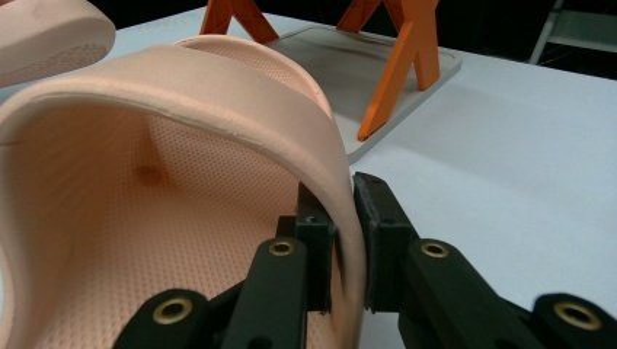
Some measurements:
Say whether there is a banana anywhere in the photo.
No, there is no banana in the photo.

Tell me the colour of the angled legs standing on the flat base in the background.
The angled legs are orange.

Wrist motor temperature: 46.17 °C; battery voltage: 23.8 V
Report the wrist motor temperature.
46.17 °C

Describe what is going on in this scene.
A black two-fingered gripper has its jaws on either side of the rim of a pale pink shoe with a textured inside. Part of another pale pink item shows at the upper left. Behind them, a rack-like object with angled legs stands on a flat base on a white table.

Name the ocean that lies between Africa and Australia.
The Indian Ocean lies between Africa and Australia.

Tell me which of the pink clog at (342, 197) and the spot at pixel (147, 218) is more distant from the lens.
the spot at pixel (147, 218)

Which one is less deep in the scene, the slipper at (166, 189) or the spot at pixel (351, 133)?
the slipper at (166, 189)

